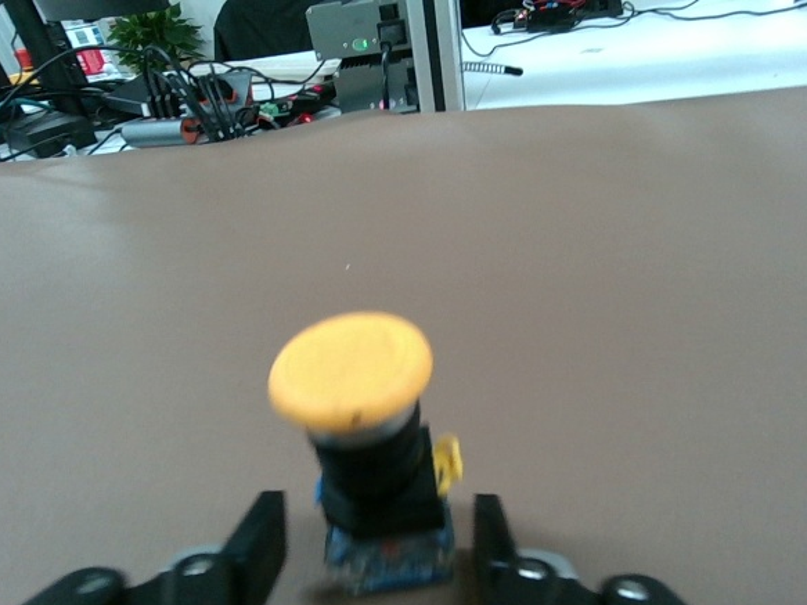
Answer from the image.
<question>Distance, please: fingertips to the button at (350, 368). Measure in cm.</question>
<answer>Approximately 7 cm.</answer>
